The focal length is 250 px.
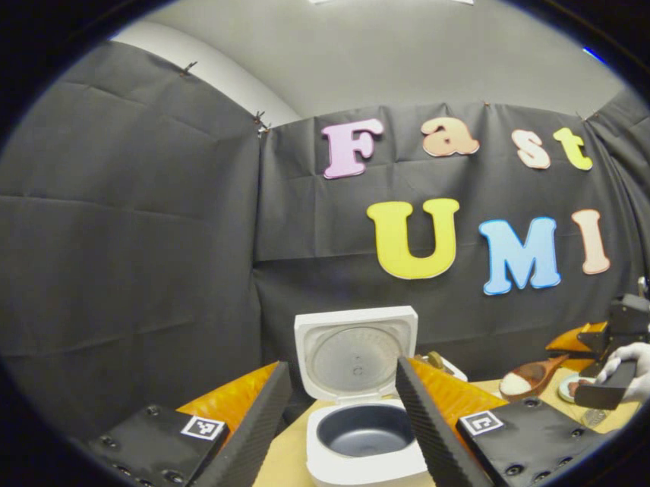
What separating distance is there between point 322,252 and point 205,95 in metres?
0.99

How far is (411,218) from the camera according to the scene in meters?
0.89

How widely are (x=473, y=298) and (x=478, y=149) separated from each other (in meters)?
0.71

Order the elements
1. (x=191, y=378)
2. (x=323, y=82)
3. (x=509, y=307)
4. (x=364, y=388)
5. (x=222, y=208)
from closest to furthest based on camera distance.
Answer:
1. (x=364, y=388)
2. (x=191, y=378)
3. (x=509, y=307)
4. (x=222, y=208)
5. (x=323, y=82)

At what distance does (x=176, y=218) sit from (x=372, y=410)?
2.801 ft

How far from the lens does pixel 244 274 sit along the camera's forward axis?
3.246 feet

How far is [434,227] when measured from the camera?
84.1 centimetres

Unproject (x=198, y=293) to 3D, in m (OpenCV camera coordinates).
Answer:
(-0.445, 0.190, 0.753)

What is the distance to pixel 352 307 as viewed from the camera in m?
0.90

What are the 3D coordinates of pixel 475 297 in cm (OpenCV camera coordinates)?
(55.6, 22.1, 75.3)

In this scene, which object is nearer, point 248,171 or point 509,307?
point 509,307

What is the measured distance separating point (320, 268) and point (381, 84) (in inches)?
95.96

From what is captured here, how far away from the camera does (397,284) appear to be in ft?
2.84

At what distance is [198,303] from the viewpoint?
2.437ft

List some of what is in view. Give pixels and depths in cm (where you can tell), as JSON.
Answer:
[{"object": "cooker", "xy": [367, 444]}, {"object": "lid", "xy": [357, 353], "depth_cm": 45.7}, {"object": "spoon", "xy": [531, 378]}]

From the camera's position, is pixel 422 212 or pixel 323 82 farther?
pixel 323 82

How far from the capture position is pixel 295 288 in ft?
3.23

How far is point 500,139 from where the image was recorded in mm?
788
